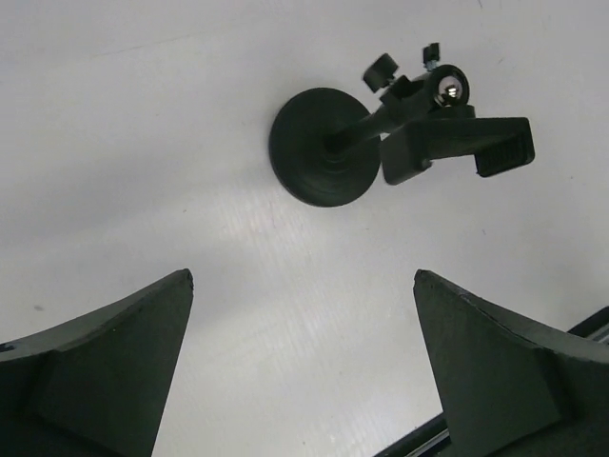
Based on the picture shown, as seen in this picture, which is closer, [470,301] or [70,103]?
[470,301]

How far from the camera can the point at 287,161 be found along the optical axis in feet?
1.117

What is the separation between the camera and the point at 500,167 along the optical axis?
0.204 metres

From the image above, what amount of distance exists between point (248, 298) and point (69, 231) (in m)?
0.156

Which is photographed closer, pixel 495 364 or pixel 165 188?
pixel 495 364

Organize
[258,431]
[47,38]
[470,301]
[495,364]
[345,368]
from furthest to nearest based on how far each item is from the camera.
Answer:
[345,368], [258,431], [47,38], [470,301], [495,364]

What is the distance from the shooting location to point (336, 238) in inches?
14.48

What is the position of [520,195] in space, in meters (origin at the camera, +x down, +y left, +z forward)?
(-0.046, -0.256, 0.442)

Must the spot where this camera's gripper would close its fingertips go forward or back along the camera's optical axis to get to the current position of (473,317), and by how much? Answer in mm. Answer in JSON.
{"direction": "back", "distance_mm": 53}

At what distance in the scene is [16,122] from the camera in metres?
0.283

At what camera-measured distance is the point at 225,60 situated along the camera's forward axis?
0.330 m

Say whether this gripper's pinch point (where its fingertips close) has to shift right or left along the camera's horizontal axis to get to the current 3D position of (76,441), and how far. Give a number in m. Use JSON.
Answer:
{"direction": "left", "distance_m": 0.046}

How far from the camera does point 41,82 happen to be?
0.287 meters

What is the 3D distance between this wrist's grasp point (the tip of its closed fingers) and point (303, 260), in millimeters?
208

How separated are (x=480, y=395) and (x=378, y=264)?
29.2cm

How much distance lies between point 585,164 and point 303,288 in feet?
1.334

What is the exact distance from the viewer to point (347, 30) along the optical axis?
0.367 m

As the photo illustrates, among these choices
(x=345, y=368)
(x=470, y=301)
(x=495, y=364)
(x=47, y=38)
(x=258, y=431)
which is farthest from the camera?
(x=345, y=368)

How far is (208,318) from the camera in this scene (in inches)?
13.03

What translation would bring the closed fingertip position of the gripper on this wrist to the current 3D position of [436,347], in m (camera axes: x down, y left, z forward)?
(0.021, -0.045, -0.025)

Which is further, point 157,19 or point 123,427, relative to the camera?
point 157,19

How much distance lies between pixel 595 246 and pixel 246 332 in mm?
462

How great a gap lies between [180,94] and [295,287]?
0.655ft

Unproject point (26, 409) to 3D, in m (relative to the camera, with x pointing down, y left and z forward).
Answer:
(0.030, 0.047, 0.062)

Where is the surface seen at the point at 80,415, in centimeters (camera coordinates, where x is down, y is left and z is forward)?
(3.8, 4.7, 7.7)

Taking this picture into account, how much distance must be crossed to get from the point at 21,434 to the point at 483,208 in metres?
0.445

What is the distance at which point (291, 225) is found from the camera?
0.353 meters
